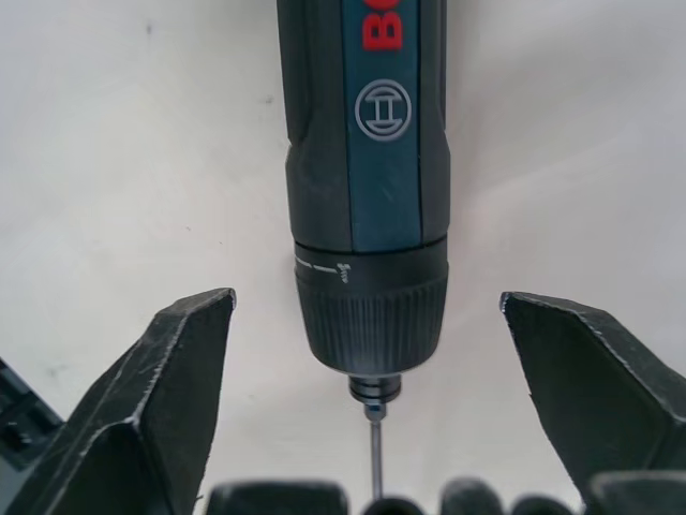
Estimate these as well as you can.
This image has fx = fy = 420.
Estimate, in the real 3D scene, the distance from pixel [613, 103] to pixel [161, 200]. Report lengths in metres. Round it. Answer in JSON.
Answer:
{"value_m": 0.12}
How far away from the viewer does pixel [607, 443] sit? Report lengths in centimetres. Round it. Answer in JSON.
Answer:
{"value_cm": 7}
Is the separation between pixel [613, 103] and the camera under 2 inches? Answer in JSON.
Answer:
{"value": false}
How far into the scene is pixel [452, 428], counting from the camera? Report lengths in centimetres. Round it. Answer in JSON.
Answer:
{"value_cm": 11}
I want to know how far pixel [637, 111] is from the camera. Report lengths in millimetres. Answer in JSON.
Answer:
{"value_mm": 105}
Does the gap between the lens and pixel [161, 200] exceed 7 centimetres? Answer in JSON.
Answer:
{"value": true}
